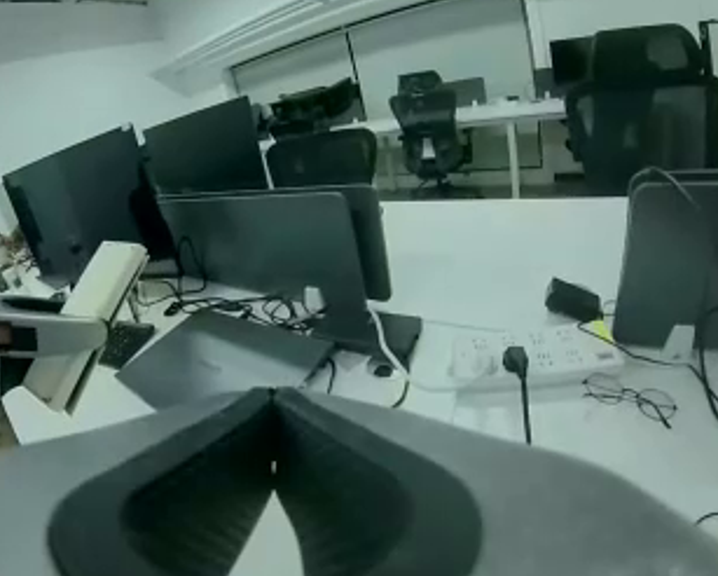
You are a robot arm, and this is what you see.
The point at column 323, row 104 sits 142 cm from the camera.
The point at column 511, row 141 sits 252 cm from the camera.
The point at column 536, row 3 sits 236 cm from the camera.
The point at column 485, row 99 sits 289 cm from the camera.
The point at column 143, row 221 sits 70 cm from the camera.
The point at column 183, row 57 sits 344 cm from the camera.
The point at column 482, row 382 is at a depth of 51 cm.
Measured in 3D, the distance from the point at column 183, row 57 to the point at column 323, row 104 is 351 cm.
